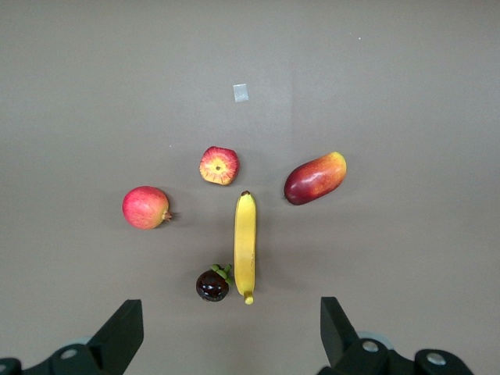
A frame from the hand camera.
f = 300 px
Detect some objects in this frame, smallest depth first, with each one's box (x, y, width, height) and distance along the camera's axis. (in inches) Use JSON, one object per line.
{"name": "red apple", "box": [199, 146, 41, 39], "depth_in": 19.9}
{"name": "red mango", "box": [284, 152, 63, 53], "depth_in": 20.0}
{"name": "red apple", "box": [122, 186, 50, 44], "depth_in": 20.3}
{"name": "yellow banana", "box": [234, 191, 22, 114], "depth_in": 21.3}

